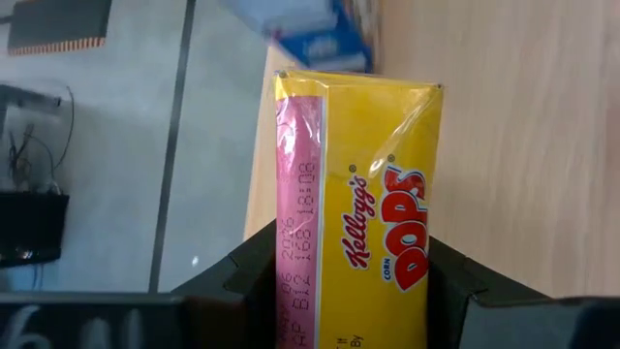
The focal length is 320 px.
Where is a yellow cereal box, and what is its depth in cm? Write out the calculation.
Pixel: (358, 121)
Edges: (277, 209), (426, 209)
Size in pixels = 426 - 277 = 149 px
Real size ≈ 3.3 cm
Distance from the camera = focal length · real size / size in pixels = 320 · 3.3 / 149 = 7.1 cm
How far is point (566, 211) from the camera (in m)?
0.15
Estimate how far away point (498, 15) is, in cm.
16.9
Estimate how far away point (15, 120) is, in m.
2.57
